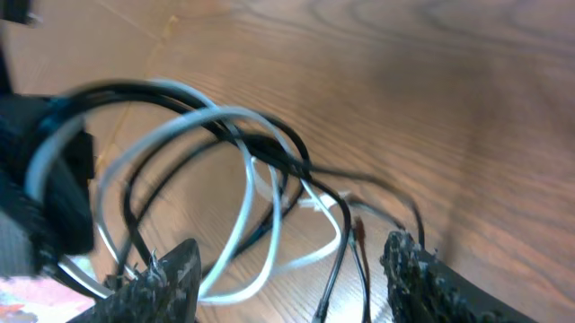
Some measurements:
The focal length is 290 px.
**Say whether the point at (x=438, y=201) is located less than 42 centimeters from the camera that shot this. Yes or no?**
yes

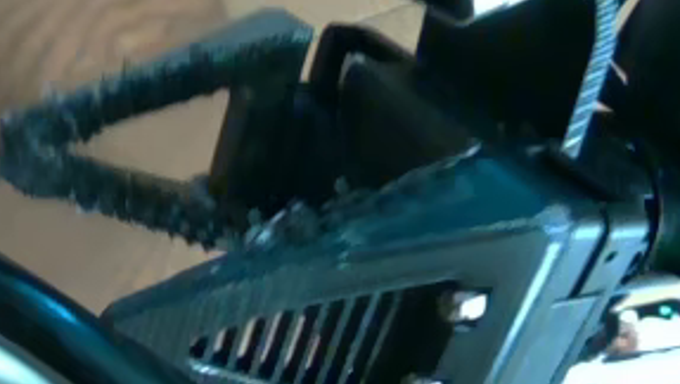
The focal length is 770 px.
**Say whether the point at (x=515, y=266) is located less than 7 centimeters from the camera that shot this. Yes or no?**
no

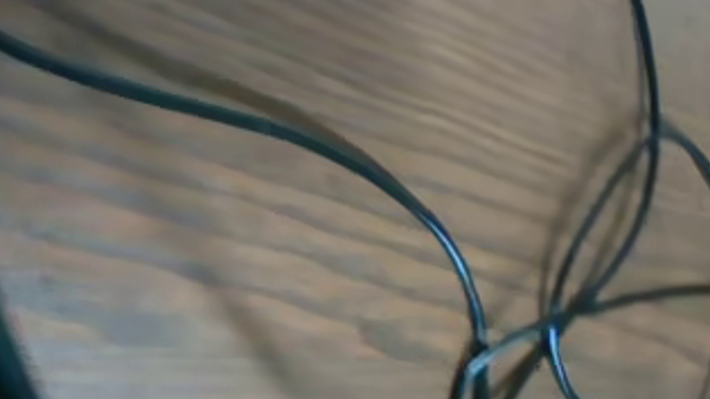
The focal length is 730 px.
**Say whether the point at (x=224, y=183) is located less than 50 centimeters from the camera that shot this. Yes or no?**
yes

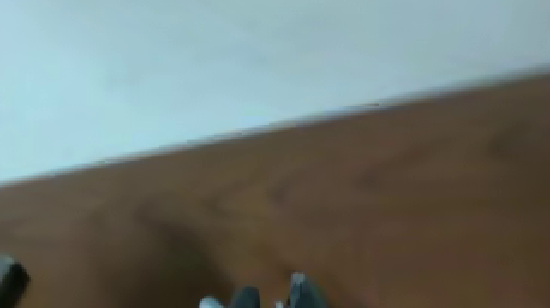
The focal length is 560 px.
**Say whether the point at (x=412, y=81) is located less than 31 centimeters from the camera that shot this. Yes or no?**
no

